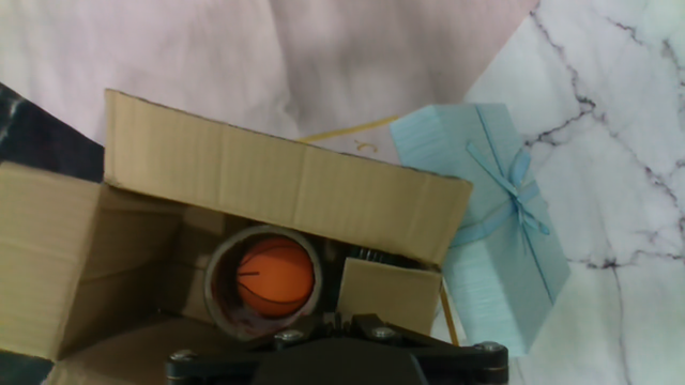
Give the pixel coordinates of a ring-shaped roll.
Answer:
(224, 263)

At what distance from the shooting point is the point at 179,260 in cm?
41.0

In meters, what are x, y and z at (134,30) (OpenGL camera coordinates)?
(-0.186, 0.139, -0.428)

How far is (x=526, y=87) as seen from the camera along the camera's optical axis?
16.42 inches

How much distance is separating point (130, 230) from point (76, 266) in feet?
0.166

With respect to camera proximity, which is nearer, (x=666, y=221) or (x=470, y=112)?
(x=470, y=112)

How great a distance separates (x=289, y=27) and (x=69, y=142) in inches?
8.57

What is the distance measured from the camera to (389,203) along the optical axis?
260 mm

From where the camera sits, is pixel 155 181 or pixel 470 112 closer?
pixel 155 181

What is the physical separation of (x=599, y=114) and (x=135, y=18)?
0.412 meters

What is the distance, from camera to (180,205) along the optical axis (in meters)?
0.401

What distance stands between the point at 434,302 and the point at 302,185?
0.100 metres

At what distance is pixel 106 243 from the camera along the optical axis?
299 mm

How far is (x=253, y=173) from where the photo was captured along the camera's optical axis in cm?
26.3

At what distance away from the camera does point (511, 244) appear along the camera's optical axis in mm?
300

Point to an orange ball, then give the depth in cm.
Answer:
[276, 275], 35.8 cm

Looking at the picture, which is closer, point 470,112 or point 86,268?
point 86,268

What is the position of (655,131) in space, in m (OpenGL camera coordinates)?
(0.263, 0.048, -0.413)

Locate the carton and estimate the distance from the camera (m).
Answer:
(503,224), 0.301 m

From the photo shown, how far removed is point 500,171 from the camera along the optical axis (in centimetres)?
33.2
